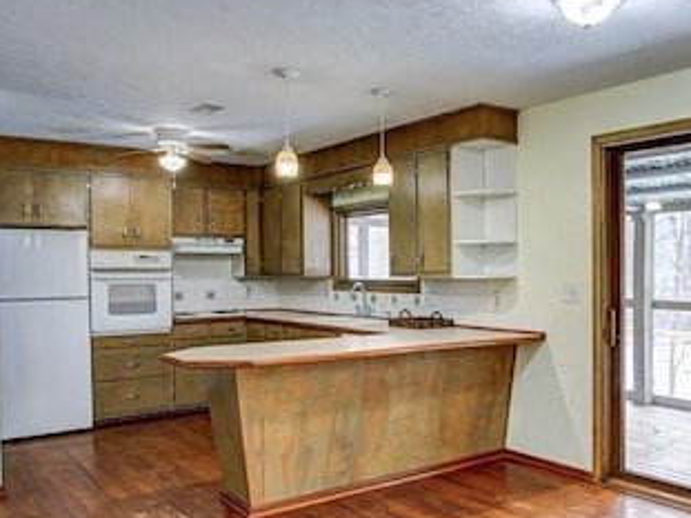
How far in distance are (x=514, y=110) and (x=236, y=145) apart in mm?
2515

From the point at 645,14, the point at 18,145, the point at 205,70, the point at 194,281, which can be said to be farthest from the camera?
the point at 194,281

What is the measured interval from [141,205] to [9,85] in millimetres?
2220

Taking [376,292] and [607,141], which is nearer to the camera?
[607,141]

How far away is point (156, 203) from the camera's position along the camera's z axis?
6848 mm

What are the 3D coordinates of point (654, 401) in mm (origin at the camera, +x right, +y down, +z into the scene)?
(3097, 1417, 6997)

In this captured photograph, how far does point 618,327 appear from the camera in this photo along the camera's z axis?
4.46 metres

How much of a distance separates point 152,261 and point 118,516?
3.07 metres

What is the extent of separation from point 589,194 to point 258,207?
3964 millimetres

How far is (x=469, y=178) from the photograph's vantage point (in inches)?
204

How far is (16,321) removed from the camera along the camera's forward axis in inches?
237

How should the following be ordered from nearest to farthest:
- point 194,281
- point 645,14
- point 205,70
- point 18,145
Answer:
1. point 645,14
2. point 205,70
3. point 18,145
4. point 194,281

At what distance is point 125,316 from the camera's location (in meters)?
6.61

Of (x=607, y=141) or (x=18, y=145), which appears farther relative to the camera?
(x=18, y=145)

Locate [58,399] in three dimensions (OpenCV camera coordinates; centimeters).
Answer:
(-230, 115, 617)

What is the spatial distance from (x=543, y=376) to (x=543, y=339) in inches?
10.2

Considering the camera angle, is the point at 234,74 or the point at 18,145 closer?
the point at 234,74

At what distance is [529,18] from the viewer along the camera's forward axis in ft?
10.8

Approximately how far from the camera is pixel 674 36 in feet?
11.3

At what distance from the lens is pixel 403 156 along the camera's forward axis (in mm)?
5574

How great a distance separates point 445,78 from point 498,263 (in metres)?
1.45

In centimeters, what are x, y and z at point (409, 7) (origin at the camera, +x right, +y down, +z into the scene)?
(28, -104, 321)

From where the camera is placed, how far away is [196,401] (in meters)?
6.98
